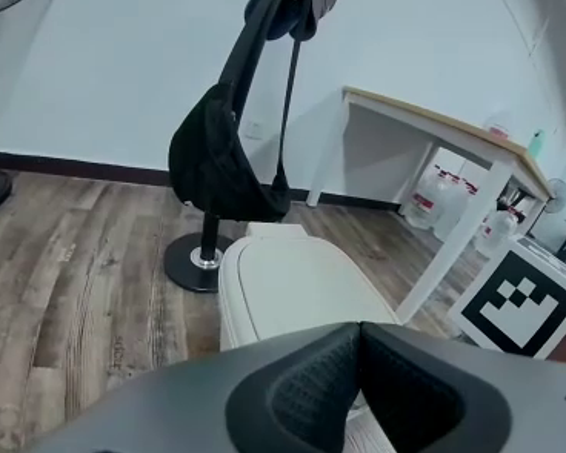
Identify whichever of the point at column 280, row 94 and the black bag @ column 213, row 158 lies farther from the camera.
Probably the point at column 280, row 94.
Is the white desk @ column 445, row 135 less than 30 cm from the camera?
nope
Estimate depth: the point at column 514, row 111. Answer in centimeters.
Roughly 170.7 cm.
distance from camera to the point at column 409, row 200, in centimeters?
186.7 cm, roughly.
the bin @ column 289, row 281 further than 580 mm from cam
nope
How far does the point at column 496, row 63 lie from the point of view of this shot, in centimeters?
About 128.5 cm.
